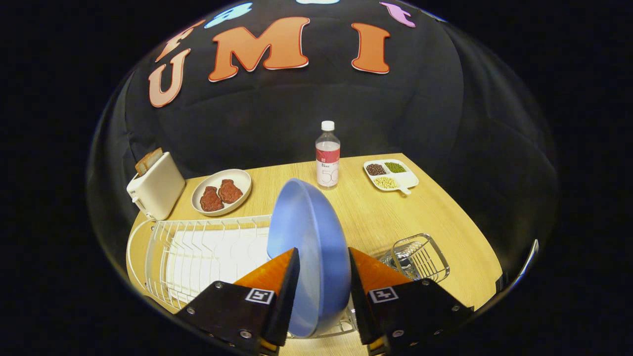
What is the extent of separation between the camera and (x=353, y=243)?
0.947 feet

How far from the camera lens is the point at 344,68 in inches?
16.06

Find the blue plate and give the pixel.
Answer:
(309, 246)

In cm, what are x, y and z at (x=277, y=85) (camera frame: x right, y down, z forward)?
(-14.0, -37.4, 42.1)

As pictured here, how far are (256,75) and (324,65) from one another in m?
0.23

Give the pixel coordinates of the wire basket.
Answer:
[421,257]

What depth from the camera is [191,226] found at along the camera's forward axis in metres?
0.29

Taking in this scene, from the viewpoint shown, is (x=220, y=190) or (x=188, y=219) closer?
(x=188, y=219)

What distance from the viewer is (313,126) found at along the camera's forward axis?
1.794 feet

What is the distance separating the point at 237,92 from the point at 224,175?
32.8 centimetres

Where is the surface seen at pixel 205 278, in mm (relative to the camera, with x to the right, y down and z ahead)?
(-217, 204, 193)

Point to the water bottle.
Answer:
(328, 155)

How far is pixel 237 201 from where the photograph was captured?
0.35m

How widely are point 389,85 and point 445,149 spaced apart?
1.502ft

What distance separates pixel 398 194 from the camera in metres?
0.41

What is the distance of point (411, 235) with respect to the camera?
0.29m

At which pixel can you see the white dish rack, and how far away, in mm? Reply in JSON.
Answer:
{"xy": [197, 257], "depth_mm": 229}

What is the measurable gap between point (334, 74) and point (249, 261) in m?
0.64

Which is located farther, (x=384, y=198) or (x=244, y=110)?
(x=244, y=110)

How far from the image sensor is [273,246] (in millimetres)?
221

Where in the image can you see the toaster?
[156,188]

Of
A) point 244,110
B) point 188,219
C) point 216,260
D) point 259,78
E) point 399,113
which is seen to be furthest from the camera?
point 399,113
